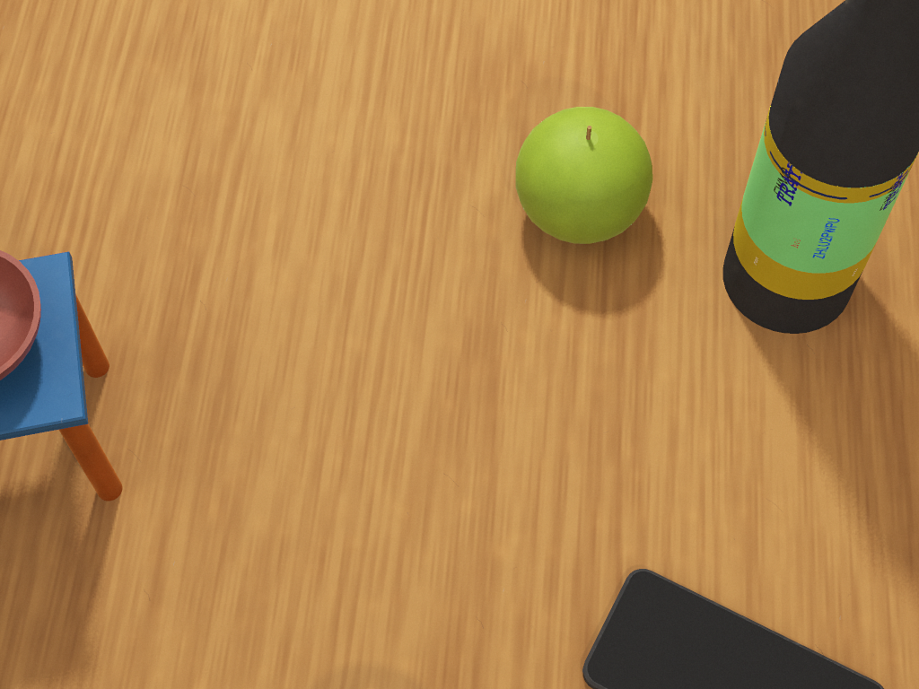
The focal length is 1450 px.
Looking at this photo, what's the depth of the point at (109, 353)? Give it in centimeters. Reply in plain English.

The distance between the lens and the point at (109, 353) is 84 cm.

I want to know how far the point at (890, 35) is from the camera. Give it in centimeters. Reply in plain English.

The camera is separated from the point at (890, 35) by 64 cm.

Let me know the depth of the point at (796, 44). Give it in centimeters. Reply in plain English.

From where the picture was taken, the point at (796, 44) is about 69 cm away.

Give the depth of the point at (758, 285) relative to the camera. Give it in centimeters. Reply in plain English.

The range from the camera to the point at (758, 285) is 81 cm.

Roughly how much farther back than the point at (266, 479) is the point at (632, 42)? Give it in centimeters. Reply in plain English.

The distance from the camera to the point at (632, 42) exceeds that to the point at (266, 479) by 14 cm.

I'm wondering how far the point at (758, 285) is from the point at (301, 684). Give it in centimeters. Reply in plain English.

In the real scene, the point at (301, 684) and the point at (758, 285) are separated by 33 cm, point to point.

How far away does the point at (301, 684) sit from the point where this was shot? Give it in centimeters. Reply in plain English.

The point at (301, 684) has a depth from the camera of 75 cm.

